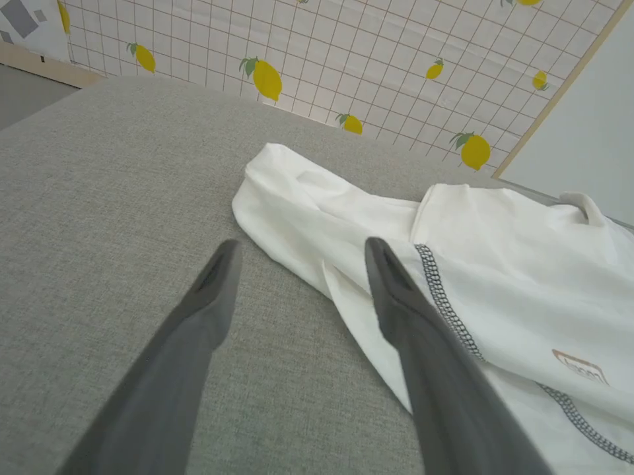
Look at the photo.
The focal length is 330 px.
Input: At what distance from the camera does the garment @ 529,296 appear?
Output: About 210mm
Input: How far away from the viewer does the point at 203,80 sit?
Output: About 845mm
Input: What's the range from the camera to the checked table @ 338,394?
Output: I can't find the checked table in this picture.
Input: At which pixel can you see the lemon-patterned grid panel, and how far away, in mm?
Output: 331,52, 775mm
